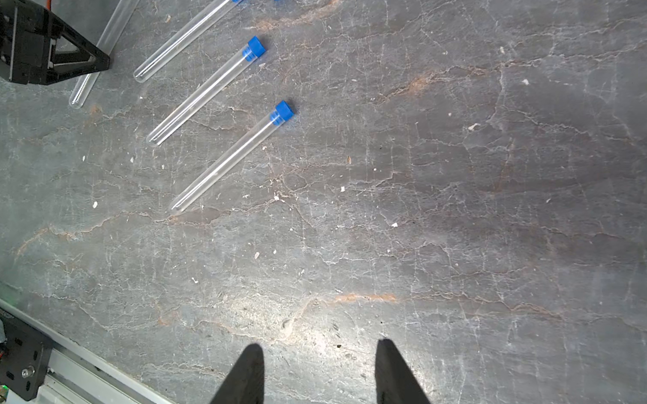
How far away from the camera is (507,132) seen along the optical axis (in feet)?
0.745

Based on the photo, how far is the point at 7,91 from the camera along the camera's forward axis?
0.408 metres

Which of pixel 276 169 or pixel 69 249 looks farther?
pixel 69 249

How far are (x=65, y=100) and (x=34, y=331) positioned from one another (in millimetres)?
276

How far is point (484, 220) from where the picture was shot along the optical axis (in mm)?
226

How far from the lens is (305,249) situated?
0.263 metres

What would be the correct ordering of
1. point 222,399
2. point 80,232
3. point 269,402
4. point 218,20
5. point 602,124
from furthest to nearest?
1. point 80,232
2. point 218,20
3. point 269,402
4. point 602,124
5. point 222,399

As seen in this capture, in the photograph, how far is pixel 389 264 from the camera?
0.794 feet

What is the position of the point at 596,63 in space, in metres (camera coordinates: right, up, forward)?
(0.198, 0.094, 0.215)

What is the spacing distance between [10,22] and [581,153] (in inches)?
18.92

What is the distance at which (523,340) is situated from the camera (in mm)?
213

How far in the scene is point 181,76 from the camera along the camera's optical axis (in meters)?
0.319

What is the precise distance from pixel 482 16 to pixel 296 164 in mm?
192

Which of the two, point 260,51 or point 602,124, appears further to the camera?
point 260,51

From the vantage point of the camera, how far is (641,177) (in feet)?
0.666

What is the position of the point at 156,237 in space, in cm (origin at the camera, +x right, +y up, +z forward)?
(-18.4, -3.7, 31.0)

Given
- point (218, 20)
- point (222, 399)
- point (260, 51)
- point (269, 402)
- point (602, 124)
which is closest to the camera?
point (222, 399)

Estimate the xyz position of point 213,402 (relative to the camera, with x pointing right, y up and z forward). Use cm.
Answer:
(-2.8, -4.7, 7.1)

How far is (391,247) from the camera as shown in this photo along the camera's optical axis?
9.57 inches

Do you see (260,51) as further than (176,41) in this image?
No

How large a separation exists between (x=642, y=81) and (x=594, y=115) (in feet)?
0.113

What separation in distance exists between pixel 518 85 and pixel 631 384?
20.7 cm

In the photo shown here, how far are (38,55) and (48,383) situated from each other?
0.352 meters
